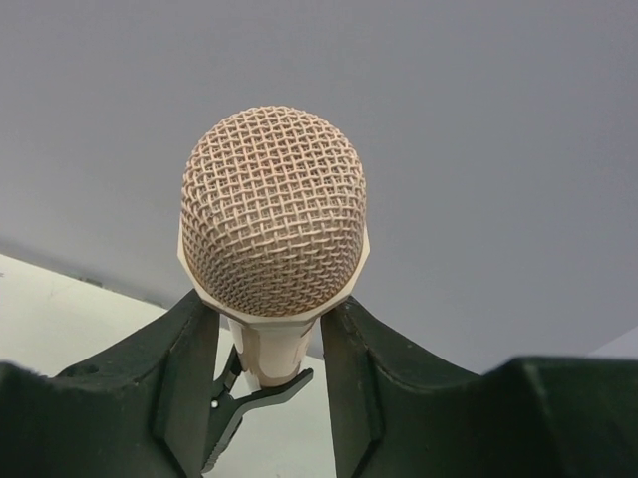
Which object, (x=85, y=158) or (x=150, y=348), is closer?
(x=150, y=348)

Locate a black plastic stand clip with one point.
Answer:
(250,406)

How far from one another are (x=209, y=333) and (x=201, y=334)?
0.043 feet

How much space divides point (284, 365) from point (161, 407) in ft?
0.27

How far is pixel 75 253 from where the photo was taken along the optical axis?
1.762 feet

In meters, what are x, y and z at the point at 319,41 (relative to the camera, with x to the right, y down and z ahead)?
(0.000, -0.153, 0.334)

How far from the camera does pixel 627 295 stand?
0.49 meters

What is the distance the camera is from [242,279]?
3.57 inches

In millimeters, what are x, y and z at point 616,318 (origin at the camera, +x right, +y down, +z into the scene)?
(337, 90, 522)

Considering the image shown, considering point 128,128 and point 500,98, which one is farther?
point 128,128

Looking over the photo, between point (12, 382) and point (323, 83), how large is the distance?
13.90 inches

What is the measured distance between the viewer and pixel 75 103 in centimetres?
38.6

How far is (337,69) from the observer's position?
0.35 metres

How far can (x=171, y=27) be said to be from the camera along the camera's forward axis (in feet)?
1.09

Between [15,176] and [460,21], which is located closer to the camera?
[460,21]

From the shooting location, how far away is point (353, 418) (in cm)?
8.3

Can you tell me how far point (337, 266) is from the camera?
0.10 metres

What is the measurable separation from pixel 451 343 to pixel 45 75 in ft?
1.81
